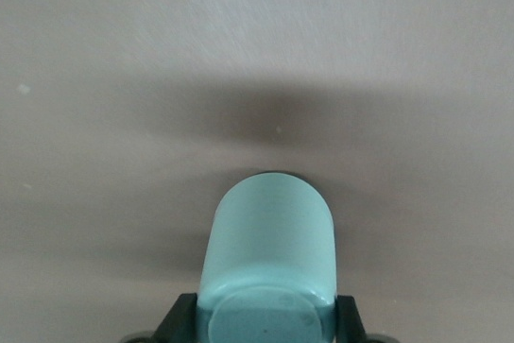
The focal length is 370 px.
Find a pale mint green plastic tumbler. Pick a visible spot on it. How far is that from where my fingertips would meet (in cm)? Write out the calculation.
Where the fingertips would meet: at (269, 314), depth: about 16.4 cm
Pale mint green plastic tumbler: at (268, 279), depth: about 13.4 cm
Forward = object depth - fingertip depth = 13.4 - 16.4 = -3.0 cm
Right of the fingertips: about 0.2 cm
Down from the fingertips: about -2.4 cm
Distance = sqrt(forward^2 + right^2 + down^2) = sqrt((-3.0)^2 + 0.2^2 + (-2.4)^2) = 3.8 cm
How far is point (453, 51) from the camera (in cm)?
19.8
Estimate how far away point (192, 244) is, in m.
0.227
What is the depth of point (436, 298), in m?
0.245
